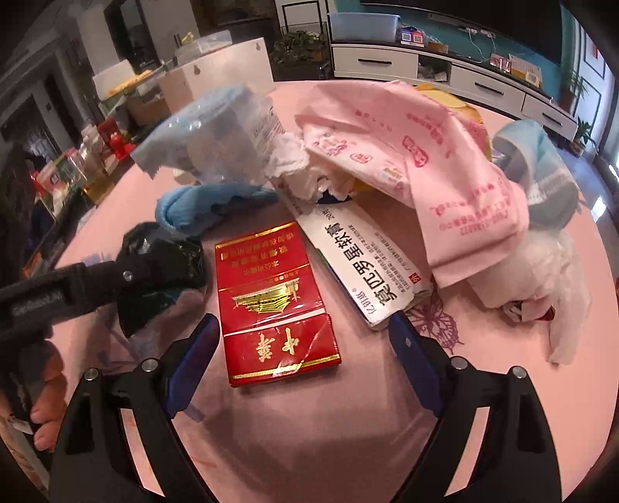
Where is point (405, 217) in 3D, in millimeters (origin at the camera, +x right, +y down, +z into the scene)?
(76, -27, 171)

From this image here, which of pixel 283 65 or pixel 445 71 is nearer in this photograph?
pixel 445 71

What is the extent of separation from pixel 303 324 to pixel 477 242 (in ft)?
0.279

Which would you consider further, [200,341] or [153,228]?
[153,228]

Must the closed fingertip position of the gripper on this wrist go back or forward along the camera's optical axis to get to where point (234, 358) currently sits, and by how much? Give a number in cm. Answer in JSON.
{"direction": "back", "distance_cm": 2.2}

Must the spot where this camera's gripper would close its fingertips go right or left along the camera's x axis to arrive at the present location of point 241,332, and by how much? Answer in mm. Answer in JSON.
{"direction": "left", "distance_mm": 34}

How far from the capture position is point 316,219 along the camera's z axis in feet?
0.494

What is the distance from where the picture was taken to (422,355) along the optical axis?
0.076m

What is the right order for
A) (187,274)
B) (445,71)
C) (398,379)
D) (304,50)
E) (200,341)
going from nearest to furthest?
1. (200,341)
2. (398,379)
3. (187,274)
4. (445,71)
5. (304,50)

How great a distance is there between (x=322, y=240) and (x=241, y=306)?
6.0 centimetres

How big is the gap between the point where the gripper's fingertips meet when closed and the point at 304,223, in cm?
5.9

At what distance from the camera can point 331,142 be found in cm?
12.3

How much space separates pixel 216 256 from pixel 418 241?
13.8cm

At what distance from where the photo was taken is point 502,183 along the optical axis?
0.208 feet

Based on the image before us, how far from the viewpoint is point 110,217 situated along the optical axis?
0.236 metres

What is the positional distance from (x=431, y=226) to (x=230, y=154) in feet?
0.323

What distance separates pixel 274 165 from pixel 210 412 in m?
0.146

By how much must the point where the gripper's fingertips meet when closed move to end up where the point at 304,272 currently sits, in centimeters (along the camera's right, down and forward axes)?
(-0.3, -2.6, 0.0)

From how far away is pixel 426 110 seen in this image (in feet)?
0.268

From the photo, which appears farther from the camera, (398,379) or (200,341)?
(398,379)

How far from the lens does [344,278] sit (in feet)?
0.412

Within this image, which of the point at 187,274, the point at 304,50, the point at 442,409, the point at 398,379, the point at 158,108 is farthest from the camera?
the point at 304,50

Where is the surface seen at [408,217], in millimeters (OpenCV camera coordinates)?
(78, -27, 171)

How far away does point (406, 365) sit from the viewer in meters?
0.088

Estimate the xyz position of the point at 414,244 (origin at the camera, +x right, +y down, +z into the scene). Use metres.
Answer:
(0.076, -0.006, 0.156)

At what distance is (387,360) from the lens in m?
0.117
